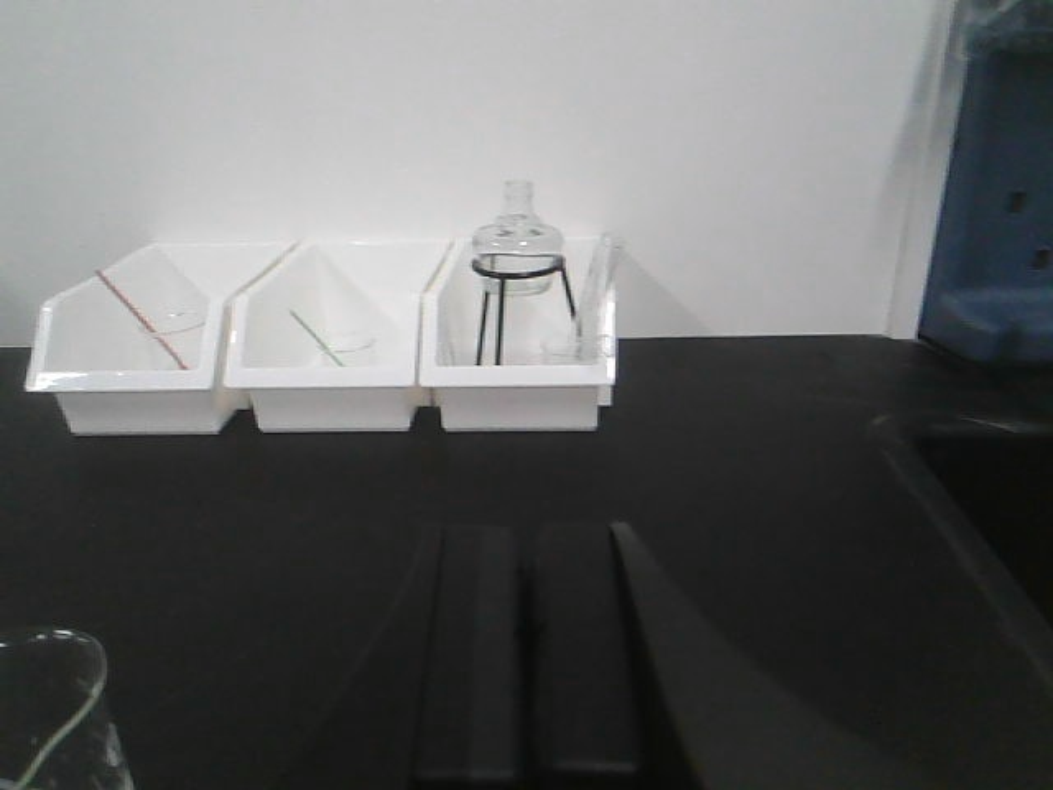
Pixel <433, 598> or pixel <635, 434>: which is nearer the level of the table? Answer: Pixel <635, 434>.
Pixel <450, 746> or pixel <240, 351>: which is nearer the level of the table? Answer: Pixel <240, 351>.
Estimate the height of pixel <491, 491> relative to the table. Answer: 0 mm.
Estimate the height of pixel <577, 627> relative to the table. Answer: 250 mm.
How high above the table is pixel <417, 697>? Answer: 255 mm.
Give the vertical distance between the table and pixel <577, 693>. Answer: 251 mm.
